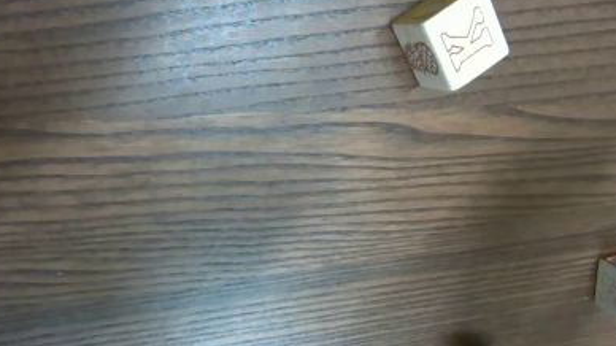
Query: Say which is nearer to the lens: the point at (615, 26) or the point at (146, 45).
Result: That's the point at (146, 45).
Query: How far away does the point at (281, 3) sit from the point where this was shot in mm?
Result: Roughly 206 mm from the viewpoint.
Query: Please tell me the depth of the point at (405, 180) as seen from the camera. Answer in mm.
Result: The camera is 240 mm from the point at (405, 180).
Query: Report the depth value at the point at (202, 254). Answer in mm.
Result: The point at (202, 254) sits about 219 mm away.
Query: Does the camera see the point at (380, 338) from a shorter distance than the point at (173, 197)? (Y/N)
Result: N.
